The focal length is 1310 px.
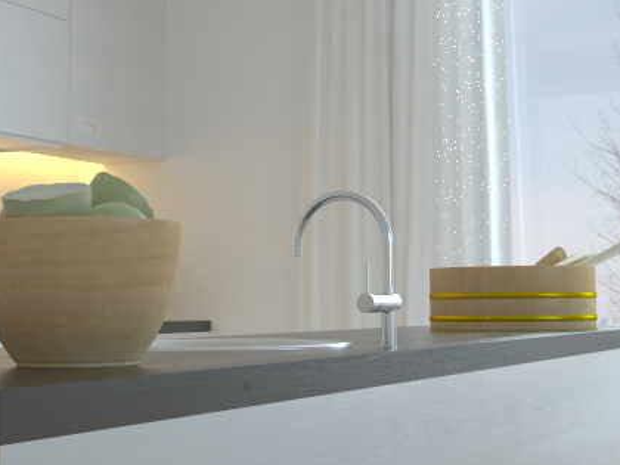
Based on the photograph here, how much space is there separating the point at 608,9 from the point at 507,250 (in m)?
0.86

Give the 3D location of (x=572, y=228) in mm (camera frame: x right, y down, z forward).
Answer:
(867, -15, 4328)

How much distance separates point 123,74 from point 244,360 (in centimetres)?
343

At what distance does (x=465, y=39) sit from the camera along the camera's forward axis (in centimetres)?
435

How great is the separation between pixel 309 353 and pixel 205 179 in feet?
10.9

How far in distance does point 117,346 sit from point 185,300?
361 cm

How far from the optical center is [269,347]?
1.70m

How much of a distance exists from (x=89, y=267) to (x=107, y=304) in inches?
1.6

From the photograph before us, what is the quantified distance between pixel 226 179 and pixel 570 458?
8.63 ft

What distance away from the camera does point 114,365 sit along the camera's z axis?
4.12 ft

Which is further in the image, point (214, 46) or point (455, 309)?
point (214, 46)

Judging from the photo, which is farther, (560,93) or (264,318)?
(264,318)

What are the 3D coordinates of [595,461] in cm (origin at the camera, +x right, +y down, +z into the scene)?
(55, 44, 252)

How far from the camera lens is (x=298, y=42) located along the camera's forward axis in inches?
185

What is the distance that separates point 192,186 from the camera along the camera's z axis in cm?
486

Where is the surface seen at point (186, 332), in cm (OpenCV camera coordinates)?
(-44, 36, 464)

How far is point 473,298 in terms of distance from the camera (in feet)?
9.33

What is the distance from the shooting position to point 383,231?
1765 mm

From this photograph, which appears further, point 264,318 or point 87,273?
point 264,318

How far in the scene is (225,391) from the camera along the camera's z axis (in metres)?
1.23

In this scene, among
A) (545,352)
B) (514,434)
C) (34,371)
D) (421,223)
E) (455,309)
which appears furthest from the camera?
(421,223)

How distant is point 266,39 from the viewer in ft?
15.6

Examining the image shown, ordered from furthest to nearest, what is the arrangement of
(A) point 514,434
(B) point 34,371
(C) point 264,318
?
(C) point 264,318 → (A) point 514,434 → (B) point 34,371
